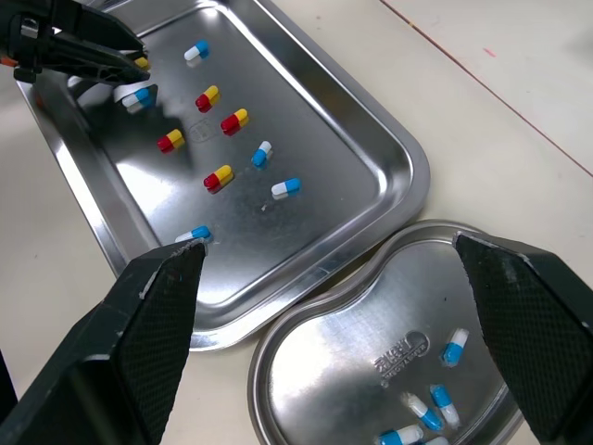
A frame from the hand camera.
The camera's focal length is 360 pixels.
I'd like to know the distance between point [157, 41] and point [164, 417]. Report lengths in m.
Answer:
0.342 m
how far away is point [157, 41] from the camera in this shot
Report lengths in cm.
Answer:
32.6 cm
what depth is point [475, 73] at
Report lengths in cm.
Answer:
29.5 cm
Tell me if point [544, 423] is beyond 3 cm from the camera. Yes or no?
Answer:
Yes
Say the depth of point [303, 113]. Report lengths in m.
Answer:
0.288 m
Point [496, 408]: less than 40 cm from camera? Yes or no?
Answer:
Yes
